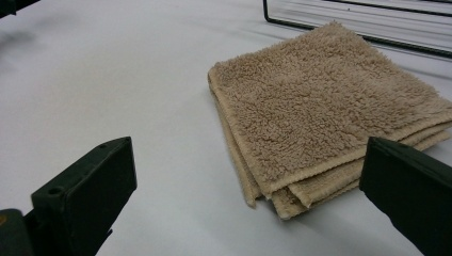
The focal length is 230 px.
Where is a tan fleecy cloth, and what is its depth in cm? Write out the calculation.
Position in the image: (311, 94)
Edge pixels: (230, 146), (419, 80)
Size in the image = √((419 − 230)² + (146 − 80)²) = 200 px
Actual size ≈ 13.6 cm
Distance from the camera = focal length × actual size ÷ size in the image = 230 × 13.6 ÷ 200 = 15.6 cm
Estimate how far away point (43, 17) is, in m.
0.439
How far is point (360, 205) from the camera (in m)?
0.128
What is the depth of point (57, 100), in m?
0.252
